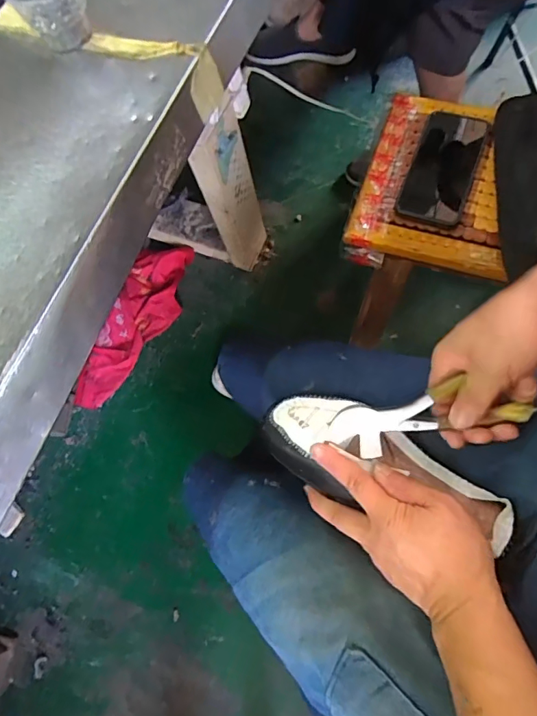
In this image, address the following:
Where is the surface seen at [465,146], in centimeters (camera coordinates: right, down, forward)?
(56.7, -61.0, 131.2)

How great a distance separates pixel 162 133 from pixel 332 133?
98.5 centimetres

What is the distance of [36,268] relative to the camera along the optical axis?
13.74 inches

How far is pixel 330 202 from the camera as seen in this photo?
3.766ft

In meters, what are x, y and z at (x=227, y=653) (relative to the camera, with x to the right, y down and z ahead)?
(-0.076, 0.540, 0.895)

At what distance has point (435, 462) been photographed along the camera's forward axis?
0.418 metres

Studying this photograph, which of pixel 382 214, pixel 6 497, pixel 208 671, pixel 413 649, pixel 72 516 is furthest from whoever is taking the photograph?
pixel 72 516

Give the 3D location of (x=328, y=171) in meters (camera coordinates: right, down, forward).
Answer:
(0.156, -0.489, 1.199)

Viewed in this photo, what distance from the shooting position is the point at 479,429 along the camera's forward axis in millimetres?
383

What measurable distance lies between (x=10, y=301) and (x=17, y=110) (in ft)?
0.576

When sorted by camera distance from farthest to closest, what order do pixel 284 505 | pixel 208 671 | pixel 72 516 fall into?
pixel 72 516, pixel 208 671, pixel 284 505

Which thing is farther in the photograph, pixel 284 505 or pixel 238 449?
pixel 238 449

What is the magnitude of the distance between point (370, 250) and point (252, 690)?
2.627ft

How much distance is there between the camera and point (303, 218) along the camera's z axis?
1129 mm

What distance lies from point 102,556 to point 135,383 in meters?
0.357

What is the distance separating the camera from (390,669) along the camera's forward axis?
367 mm

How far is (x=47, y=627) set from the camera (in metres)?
0.943

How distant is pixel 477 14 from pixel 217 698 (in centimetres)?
128.6

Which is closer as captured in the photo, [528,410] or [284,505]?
[528,410]

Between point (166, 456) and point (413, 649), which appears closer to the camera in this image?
point (413, 649)

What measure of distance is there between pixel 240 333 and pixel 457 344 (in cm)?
73.8

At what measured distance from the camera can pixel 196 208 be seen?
1.073 meters

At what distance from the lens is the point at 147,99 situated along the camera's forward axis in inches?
14.62
